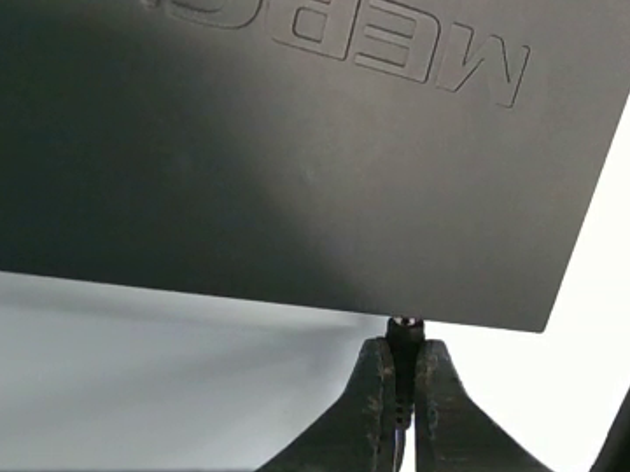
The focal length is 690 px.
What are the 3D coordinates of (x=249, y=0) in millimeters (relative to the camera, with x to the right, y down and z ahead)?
(-10, -39, 118)

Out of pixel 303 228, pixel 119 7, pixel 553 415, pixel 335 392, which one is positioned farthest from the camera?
pixel 553 415

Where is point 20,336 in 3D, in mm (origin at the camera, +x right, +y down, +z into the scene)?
(-56, 20, 139)

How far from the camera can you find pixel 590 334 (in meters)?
0.18

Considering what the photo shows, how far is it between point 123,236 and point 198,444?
5.5 centimetres

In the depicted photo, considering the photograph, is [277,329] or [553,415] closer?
[277,329]

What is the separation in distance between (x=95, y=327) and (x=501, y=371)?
3.85 inches

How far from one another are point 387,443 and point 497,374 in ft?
0.30

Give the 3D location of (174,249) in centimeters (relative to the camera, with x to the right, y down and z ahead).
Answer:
(-2.6, 0.3, 13.2)

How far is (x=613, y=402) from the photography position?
18.6 centimetres

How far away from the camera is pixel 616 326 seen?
0.18 meters

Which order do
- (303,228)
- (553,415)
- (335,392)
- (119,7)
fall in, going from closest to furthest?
(119,7) < (303,228) < (335,392) < (553,415)

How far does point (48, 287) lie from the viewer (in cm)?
13.8

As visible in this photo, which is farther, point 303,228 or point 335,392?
point 335,392

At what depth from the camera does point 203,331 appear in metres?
0.15

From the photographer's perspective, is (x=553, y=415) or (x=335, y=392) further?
(x=553, y=415)

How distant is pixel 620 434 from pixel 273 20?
163 mm

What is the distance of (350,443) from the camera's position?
89 mm

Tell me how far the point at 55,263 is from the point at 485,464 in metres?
0.09

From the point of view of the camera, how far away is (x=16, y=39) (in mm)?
112

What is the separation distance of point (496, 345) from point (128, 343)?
0.09 metres

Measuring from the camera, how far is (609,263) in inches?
6.69

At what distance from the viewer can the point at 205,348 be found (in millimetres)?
150
